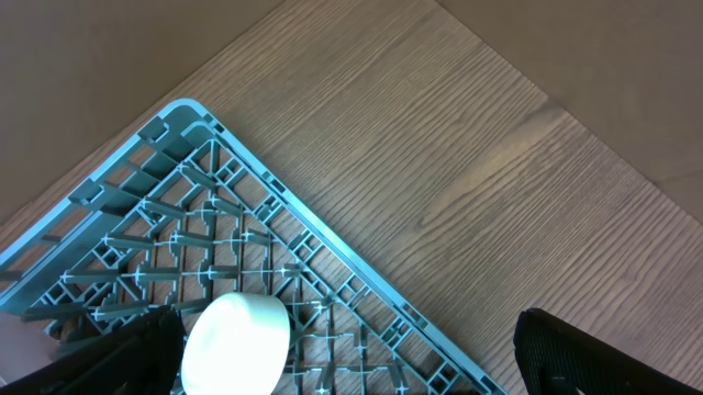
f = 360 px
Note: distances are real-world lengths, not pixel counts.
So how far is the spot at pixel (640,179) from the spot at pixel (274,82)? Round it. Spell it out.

fifty-one centimetres

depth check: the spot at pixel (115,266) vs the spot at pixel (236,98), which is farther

the spot at pixel (236,98)

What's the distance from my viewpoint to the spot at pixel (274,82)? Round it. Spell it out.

fifty centimetres

